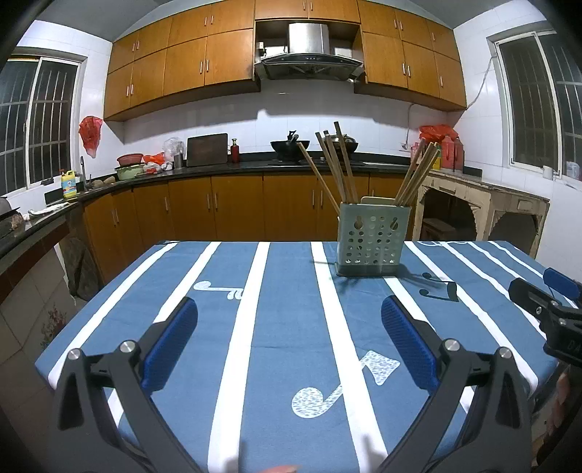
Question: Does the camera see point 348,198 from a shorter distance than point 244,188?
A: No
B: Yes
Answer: B

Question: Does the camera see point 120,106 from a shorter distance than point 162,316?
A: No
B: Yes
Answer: A

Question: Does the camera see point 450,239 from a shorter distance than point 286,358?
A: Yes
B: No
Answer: B

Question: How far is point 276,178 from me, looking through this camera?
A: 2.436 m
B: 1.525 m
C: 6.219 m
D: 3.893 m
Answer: B

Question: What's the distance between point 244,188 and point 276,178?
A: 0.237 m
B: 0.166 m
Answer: A

